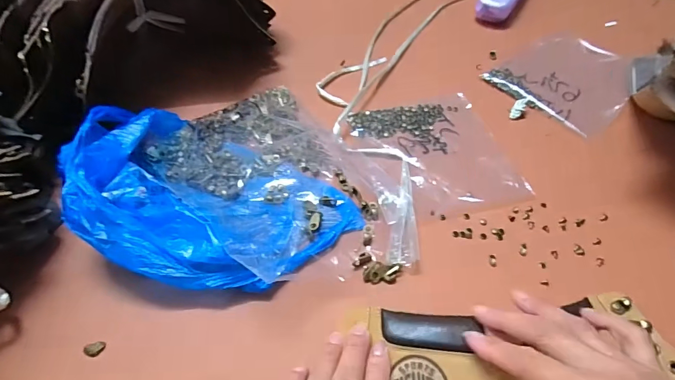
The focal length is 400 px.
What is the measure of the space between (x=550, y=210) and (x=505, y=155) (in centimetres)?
7.2

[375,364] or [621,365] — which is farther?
[375,364]

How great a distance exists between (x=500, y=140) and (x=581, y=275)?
0.156 m

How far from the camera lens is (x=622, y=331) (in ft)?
0.809

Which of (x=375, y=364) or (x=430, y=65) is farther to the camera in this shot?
(x=430, y=65)

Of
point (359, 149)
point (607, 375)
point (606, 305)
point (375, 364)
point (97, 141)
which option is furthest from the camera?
point (359, 149)

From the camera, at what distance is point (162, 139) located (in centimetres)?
41.0

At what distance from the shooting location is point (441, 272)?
1.045ft

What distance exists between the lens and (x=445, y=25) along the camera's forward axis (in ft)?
1.808

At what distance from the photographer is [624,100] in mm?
430

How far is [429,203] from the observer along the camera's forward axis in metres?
0.363

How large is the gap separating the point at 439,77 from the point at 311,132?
179 mm

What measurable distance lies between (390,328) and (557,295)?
0.135 m

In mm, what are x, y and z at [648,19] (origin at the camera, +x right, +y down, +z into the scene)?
(415, -229, 532)

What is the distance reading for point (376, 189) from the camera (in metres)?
0.370

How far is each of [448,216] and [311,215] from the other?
0.122 metres

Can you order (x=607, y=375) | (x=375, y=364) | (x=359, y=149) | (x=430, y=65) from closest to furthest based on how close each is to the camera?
(x=607, y=375) < (x=375, y=364) < (x=359, y=149) < (x=430, y=65)

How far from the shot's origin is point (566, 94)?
1.494 ft

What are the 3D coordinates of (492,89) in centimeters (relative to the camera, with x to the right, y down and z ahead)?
(18.2, -11.8, 46.5)

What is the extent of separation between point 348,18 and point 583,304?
69.7 centimetres

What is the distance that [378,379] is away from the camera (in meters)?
0.256

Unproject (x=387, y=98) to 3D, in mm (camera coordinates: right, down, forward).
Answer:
(57, -105, 457)
